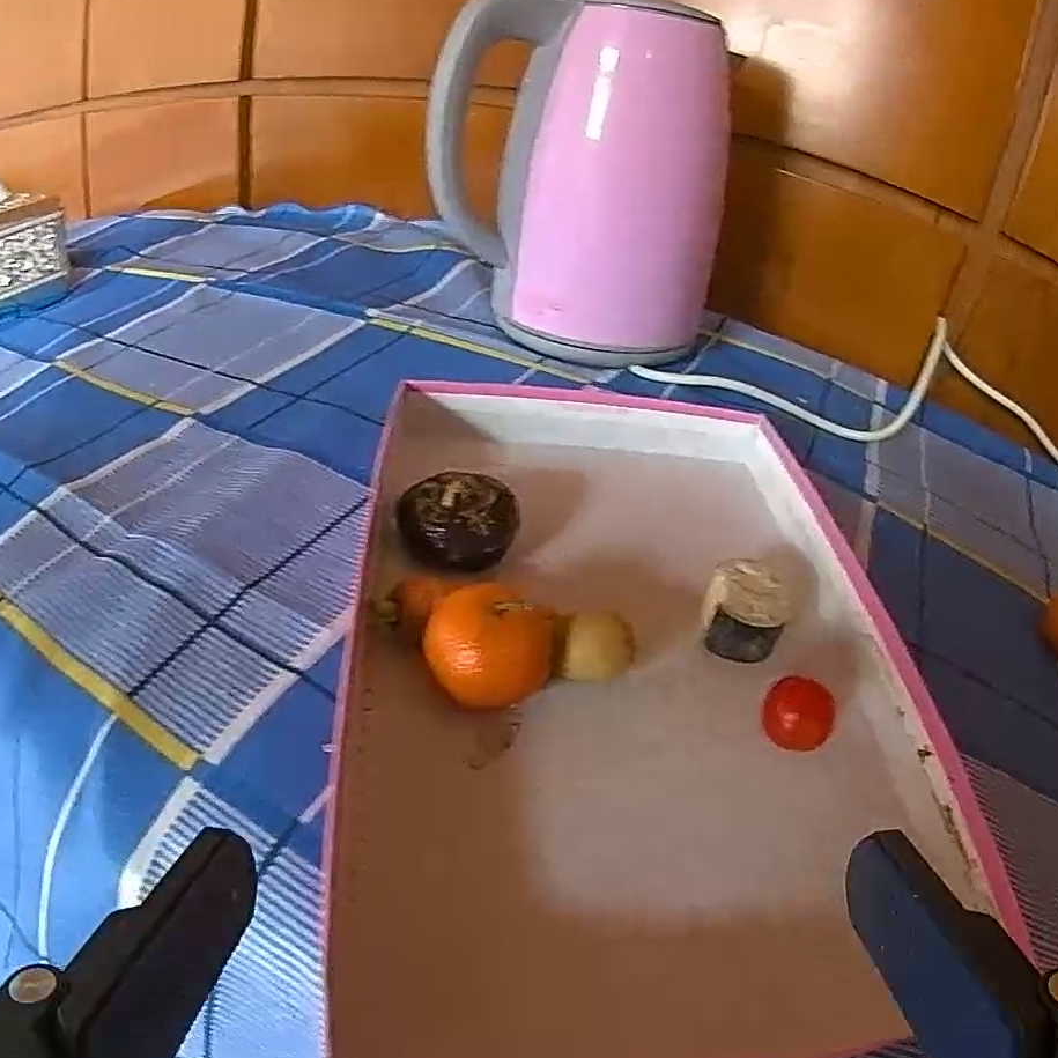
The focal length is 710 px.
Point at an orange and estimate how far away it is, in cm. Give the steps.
Location: (487, 644)
Opposite edges: (424, 638), (553, 655)
Size in the image = sqrt((553 - 424)**2 + (655 - 638)**2) = 130 px
Real size ~ 3.8 cm
Depth = focal length * real size / size in the image = 710 * 3.8 / 130 = 20.8 cm
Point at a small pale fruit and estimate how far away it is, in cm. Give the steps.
Location: (597, 638)
Opposite edges: (561, 645), (635, 645)
Size in the image = 635 - 561 = 74 px
Real size ~ 2.4 cm
Depth = focal length * real size / size in the image = 710 * 2.4 / 74 = 23.0 cm
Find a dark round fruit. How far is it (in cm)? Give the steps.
Location: (454, 519)
Opposite edges: (397, 521), (519, 521)
Size in the image = 519 - 397 = 122 px
Real size ~ 4.6 cm
Depth = focal length * real size / size in the image = 710 * 4.6 / 122 = 26.8 cm
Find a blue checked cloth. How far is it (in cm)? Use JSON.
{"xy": [69, 550], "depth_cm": 24.7}
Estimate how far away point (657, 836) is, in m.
0.199
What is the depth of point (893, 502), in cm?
36.7
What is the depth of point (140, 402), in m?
0.344
